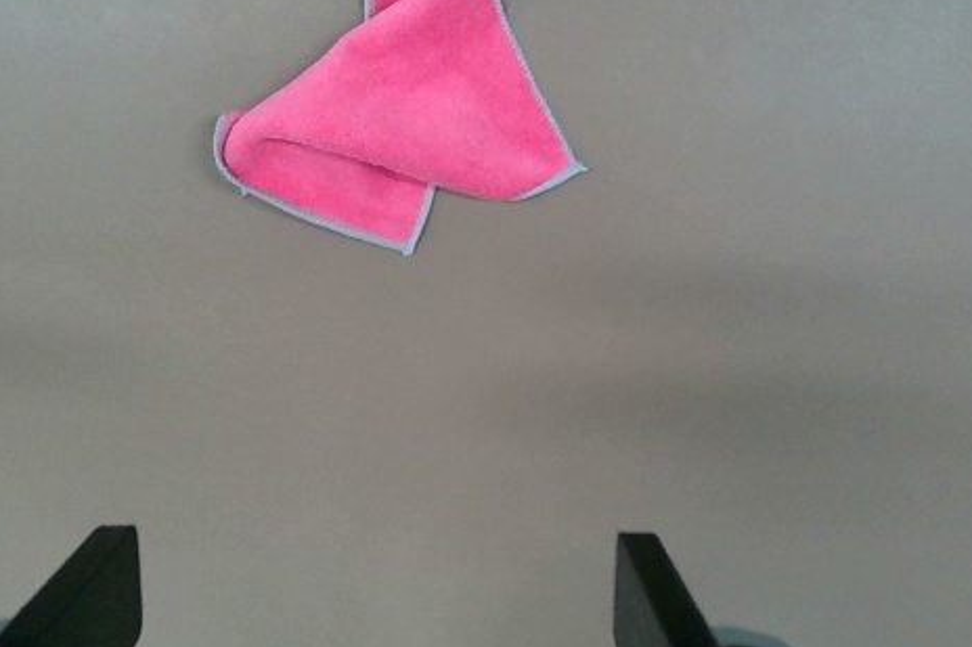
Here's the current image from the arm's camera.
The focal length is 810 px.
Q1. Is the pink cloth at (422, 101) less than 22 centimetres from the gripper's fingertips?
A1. no

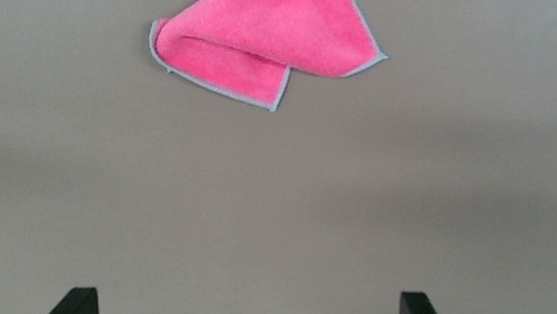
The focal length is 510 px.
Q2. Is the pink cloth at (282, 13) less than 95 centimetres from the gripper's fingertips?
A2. yes

